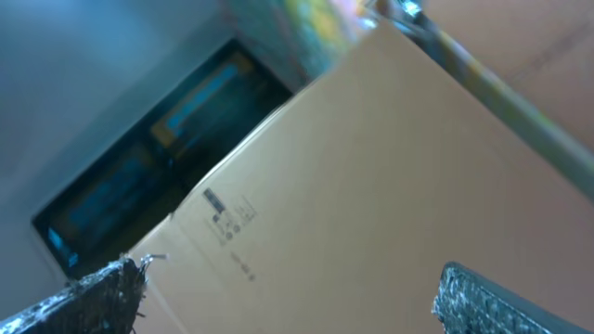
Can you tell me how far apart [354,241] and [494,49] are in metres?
0.49

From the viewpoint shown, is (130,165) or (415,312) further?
(130,165)

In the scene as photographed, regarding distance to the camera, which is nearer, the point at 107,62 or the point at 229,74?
the point at 107,62

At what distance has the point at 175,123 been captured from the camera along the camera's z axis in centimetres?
292.7

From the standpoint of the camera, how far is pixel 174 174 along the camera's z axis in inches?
112.88

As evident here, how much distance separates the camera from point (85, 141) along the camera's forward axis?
9.052 feet

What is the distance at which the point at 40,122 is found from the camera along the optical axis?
2389mm

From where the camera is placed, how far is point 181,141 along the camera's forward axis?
2902 millimetres

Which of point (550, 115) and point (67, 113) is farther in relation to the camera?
point (67, 113)

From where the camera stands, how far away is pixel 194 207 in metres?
0.69

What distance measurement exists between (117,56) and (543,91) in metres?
2.81

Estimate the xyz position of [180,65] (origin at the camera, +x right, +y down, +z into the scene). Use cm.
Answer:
(-109.8, -96.8, 289.1)

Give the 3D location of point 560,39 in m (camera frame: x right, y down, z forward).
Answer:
(0.445, -0.212, 0.501)

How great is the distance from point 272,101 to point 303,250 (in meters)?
2.40

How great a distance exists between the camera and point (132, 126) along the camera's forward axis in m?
2.96

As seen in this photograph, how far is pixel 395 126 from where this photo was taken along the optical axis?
0.66 meters

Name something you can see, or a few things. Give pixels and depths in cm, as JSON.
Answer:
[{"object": "cardboard box", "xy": [372, 186], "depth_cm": 64.5}]

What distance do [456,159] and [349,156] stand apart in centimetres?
22.3
